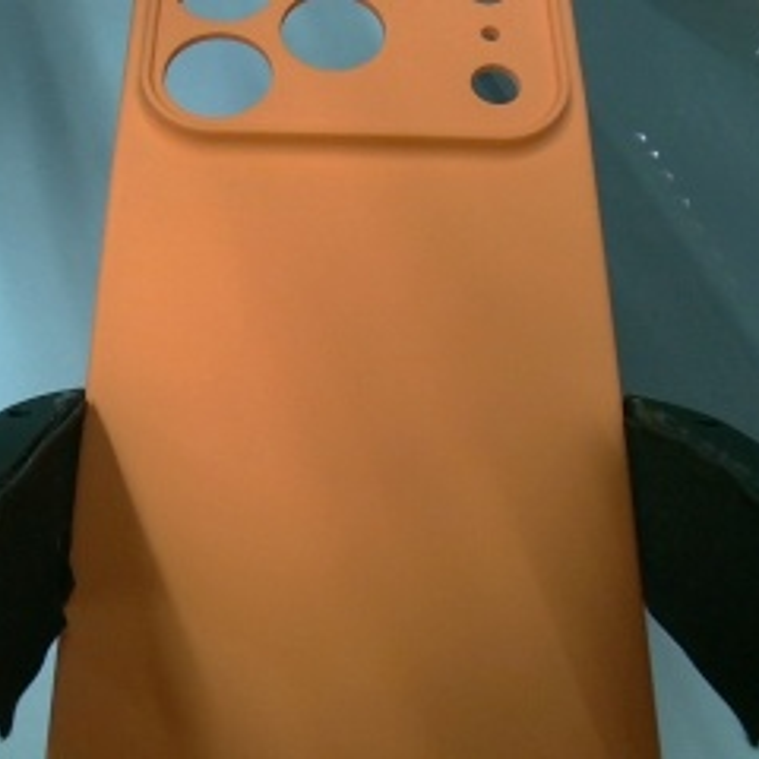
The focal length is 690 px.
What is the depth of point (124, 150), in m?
0.09
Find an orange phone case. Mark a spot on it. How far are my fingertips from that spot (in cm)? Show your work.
Where the fingertips would meet: at (334, 419), depth ≈ 11.2 cm
Orange phone case: at (358, 596), depth ≈ 7.7 cm
Ahead = object depth - fingertip depth = 7.7 - 11.2 = -3.5 cm
Right of the fingertips ≈ 0.0 cm
Down from the fingertips ≈ 1.8 cm
Total distance = √(ahead² + right² + down²) = √((-3.5)² + 0.0² + 1.8²) = 3.9 cm
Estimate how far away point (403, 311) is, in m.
0.09
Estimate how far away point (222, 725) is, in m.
0.07
